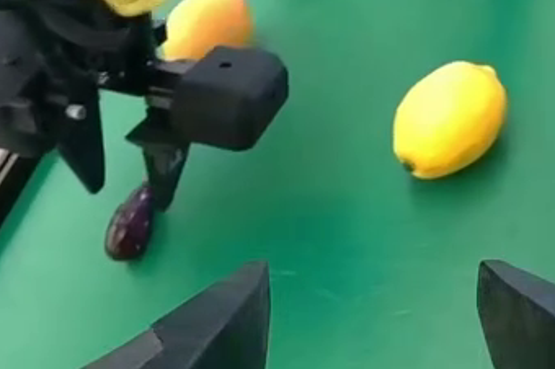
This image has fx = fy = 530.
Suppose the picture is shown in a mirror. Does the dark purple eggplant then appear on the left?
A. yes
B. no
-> B
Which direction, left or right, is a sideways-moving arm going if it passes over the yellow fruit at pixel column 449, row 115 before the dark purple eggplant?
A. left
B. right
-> A
